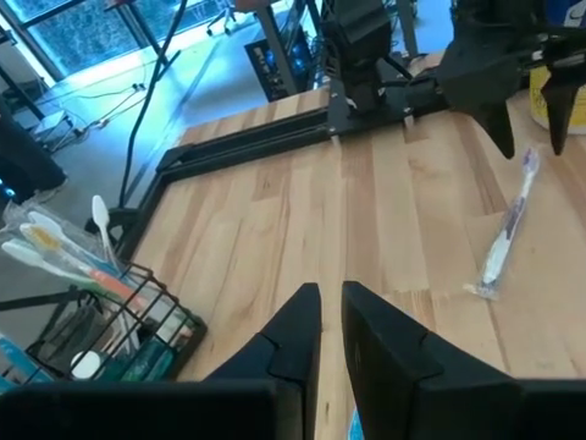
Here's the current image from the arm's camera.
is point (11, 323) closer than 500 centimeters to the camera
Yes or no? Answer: Yes.
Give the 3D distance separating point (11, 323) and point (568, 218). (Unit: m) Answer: roughly 2.474 meters
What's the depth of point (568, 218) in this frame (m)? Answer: Looks like 0.357 meters.
